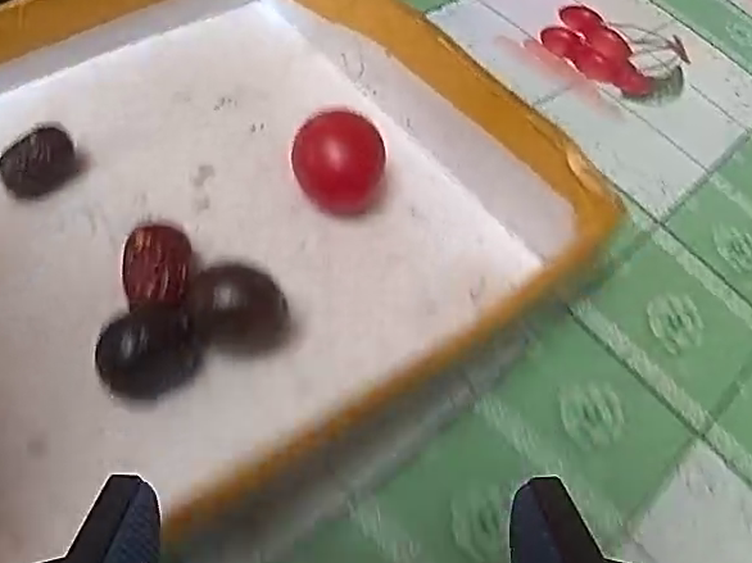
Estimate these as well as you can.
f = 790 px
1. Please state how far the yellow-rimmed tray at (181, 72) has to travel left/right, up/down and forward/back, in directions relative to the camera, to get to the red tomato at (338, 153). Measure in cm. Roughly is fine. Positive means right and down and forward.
(+6, +4, -5)
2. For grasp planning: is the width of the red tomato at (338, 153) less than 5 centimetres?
Yes.
